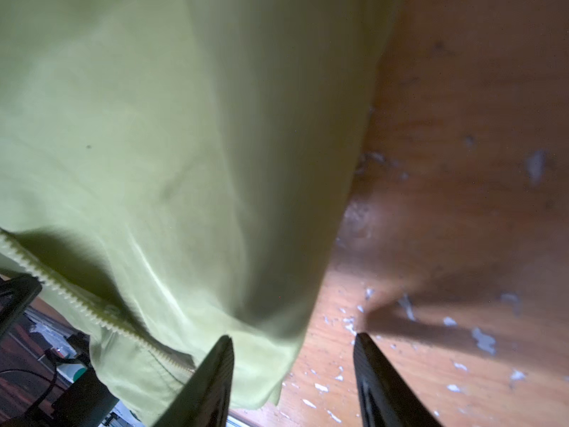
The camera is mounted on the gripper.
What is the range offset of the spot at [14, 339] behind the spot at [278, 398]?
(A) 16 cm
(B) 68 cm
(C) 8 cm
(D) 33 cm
D
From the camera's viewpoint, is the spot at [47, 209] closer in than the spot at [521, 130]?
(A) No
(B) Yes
A
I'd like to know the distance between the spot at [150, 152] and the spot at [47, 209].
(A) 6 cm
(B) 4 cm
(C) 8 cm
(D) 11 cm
C
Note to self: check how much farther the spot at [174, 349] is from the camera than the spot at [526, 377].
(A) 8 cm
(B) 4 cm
A
